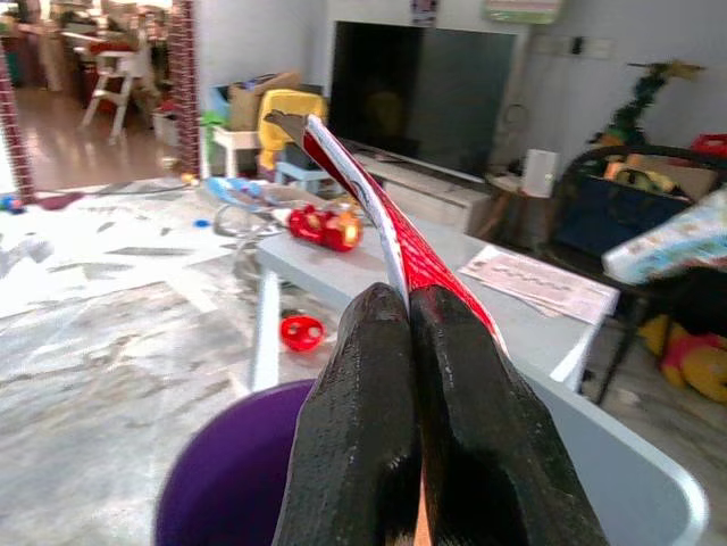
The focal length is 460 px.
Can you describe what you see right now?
My dark gripper is holding a thin red-and-white wrapper above a purple container and a pale grey one, in a living room with a low table, a television and scattered toys.
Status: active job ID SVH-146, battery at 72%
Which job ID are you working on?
SVH-146
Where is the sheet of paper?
The sheet of paper is on the low grey table.
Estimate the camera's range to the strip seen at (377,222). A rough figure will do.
109 mm
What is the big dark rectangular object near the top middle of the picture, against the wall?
A television
